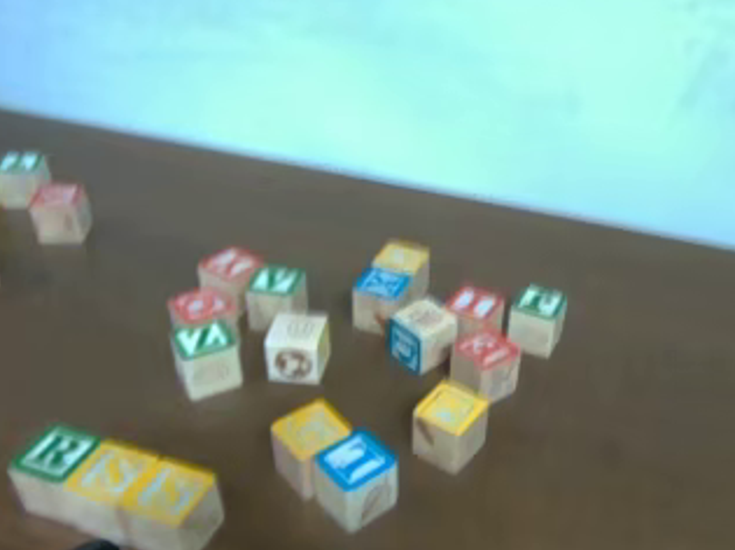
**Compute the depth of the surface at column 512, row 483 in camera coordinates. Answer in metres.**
Around 0.393 m

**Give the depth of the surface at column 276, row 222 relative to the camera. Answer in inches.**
Around 24.5 in

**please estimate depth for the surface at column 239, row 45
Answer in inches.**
Around 26.2 in

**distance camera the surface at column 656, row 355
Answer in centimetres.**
Around 47.8 cm

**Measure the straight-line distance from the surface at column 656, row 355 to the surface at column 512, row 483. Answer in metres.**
Around 0.154 m

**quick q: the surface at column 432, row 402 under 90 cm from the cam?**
Yep

